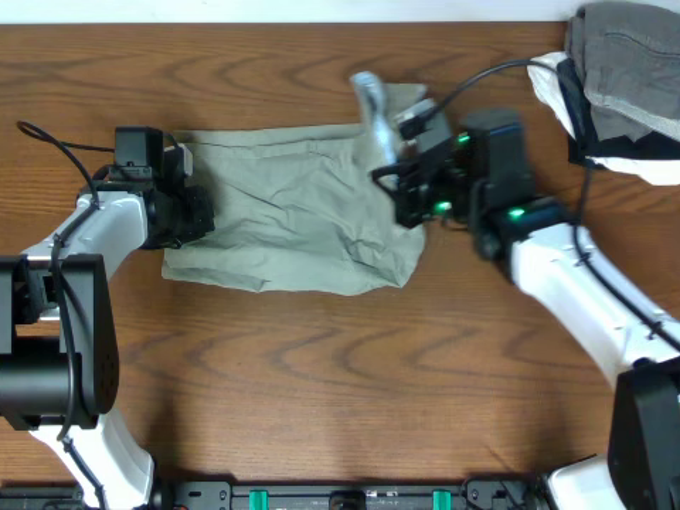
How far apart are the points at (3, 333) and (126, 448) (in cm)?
21.0
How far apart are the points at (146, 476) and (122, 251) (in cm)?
24.3
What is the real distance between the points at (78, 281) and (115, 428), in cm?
18.5
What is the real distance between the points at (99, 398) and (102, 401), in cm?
0.7
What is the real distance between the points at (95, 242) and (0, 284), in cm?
8.7
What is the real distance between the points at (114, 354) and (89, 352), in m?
0.047
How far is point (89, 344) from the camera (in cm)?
48.2
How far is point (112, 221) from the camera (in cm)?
60.3
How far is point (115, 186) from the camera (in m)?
0.698
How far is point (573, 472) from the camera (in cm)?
63.6
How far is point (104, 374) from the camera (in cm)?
50.2
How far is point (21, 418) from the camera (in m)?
0.506
